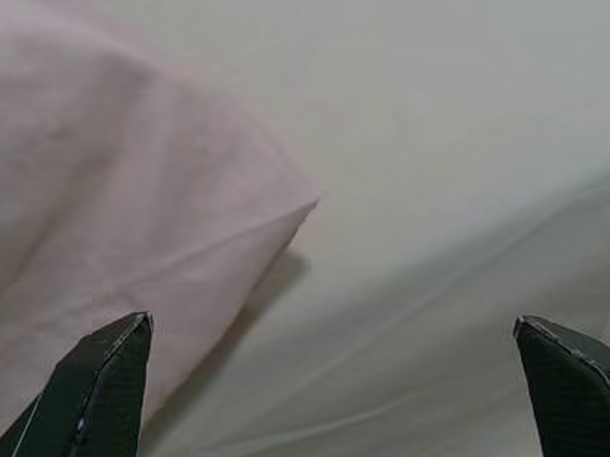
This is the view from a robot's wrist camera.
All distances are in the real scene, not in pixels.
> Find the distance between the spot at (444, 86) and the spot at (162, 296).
191mm
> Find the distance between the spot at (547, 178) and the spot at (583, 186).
23mm
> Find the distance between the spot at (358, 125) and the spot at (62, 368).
254mm
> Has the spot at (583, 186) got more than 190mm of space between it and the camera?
yes
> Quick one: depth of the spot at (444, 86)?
I'd estimate 331mm.
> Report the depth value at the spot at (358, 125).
I'd say 322mm.
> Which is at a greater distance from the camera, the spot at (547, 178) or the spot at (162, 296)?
the spot at (547, 178)
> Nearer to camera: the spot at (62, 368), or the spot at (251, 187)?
The spot at (62, 368) is closer to the camera.
